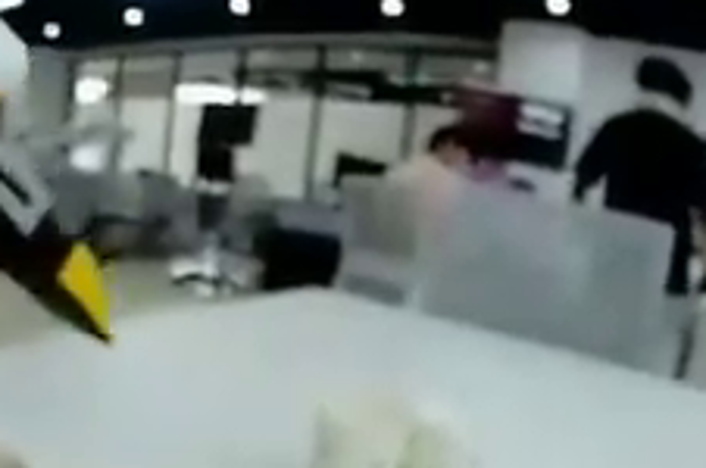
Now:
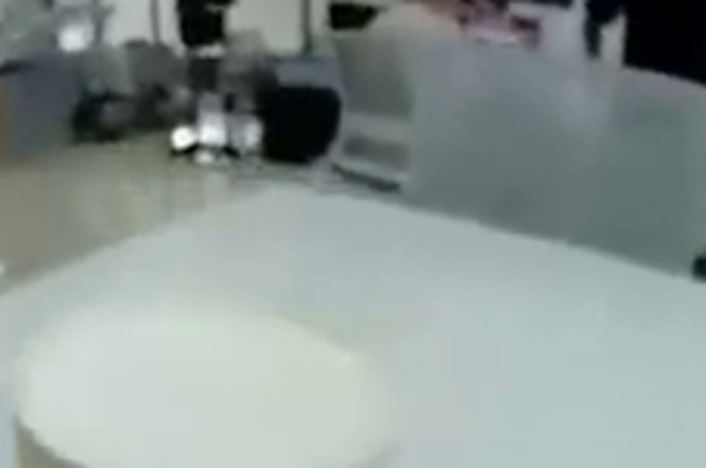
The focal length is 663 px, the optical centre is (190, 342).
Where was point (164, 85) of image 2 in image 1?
[167, 216]
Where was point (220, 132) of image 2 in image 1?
[216, 267]
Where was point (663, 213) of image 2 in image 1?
[628, 325]
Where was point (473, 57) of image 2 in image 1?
[485, 197]
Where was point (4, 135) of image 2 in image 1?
hidden
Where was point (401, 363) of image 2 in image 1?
[435, 396]
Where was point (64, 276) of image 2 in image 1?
[160, 321]
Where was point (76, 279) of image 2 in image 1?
[171, 325]
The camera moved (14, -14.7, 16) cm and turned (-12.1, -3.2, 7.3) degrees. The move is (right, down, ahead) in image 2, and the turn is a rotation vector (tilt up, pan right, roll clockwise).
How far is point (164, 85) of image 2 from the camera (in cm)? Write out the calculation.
In image 1: (167, 216)
Lens distortion: too large to triangulate
Depth: about 544.6 cm
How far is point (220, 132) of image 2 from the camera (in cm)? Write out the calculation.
In image 1: (216, 267)
Lens distortion: too large to triangulate
Depth: about 484.7 cm
